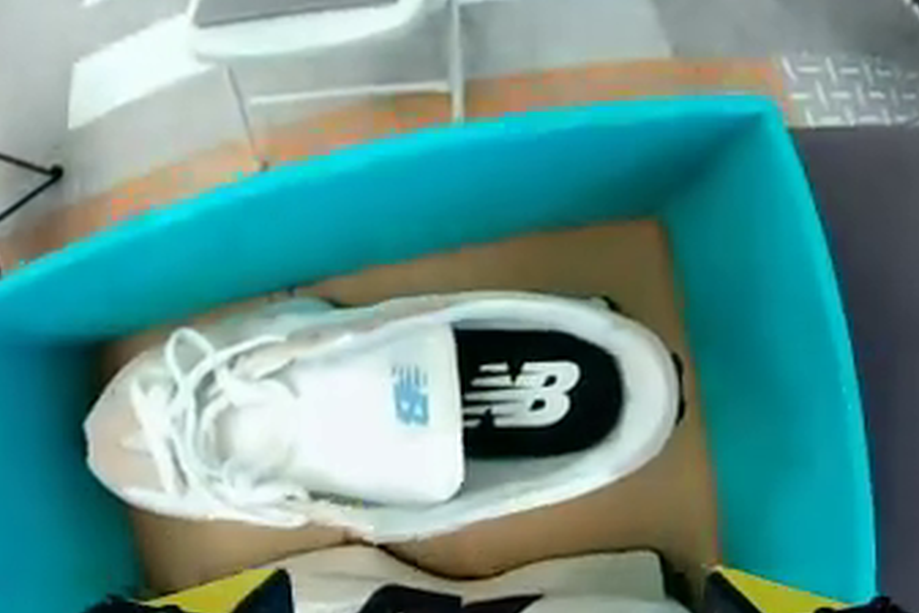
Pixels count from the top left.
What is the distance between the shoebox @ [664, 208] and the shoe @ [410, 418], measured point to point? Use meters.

Measured point to point, the shoebox @ [664, 208] and the shoe @ [410, 418] are 0.184 m apart.

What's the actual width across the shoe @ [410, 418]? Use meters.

Side to side, the width of the shoe @ [410, 418] is about 0.088 m.

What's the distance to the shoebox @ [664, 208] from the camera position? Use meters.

Relative to the camera, the shoebox @ [664, 208] sits at a depth of 0.295 m.

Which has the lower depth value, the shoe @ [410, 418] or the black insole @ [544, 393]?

Comparing the shoe @ [410, 418] with the black insole @ [544, 393], the nearer to the camera is the shoe.

